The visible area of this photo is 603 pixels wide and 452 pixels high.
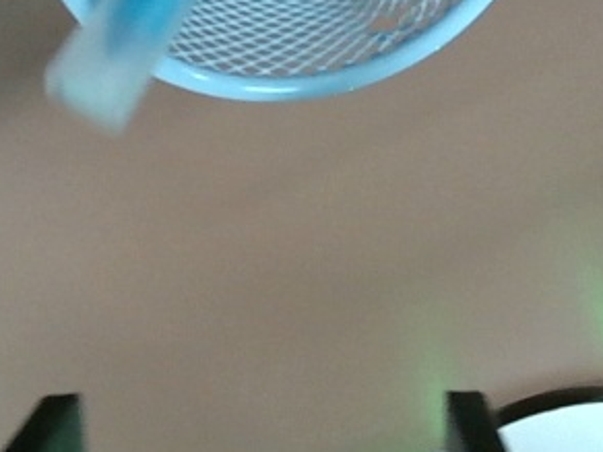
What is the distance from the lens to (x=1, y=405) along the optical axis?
47.5 cm

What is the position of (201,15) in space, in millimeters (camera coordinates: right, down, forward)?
(-23, -48, 176)

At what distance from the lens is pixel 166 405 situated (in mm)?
501

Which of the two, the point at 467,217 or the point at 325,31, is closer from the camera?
the point at 325,31

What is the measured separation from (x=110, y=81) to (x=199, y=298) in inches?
11.20

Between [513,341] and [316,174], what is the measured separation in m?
0.21

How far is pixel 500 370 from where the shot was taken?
52.3 cm

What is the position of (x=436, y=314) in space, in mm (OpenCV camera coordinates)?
(76, 49, 455)

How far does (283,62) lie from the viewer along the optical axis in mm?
174

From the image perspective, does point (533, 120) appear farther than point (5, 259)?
No

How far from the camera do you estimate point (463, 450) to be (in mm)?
136

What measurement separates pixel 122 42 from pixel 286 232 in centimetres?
24.5

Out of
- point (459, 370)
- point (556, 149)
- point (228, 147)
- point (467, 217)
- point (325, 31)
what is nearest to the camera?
point (325, 31)

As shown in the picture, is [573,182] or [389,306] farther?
[389,306]

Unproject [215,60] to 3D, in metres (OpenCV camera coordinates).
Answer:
(-0.018, -0.036, 0.169)

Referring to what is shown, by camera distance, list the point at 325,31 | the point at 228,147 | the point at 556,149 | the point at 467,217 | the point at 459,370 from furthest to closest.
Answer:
the point at 459,370 > the point at 467,217 > the point at 556,149 > the point at 228,147 > the point at 325,31

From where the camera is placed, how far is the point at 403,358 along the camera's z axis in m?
0.49

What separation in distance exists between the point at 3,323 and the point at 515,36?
28.0 cm

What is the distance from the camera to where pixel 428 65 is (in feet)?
0.98

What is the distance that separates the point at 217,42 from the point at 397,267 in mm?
254

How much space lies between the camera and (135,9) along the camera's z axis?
0.13 m

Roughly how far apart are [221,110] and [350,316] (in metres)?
0.18

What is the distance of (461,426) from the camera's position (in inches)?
5.59
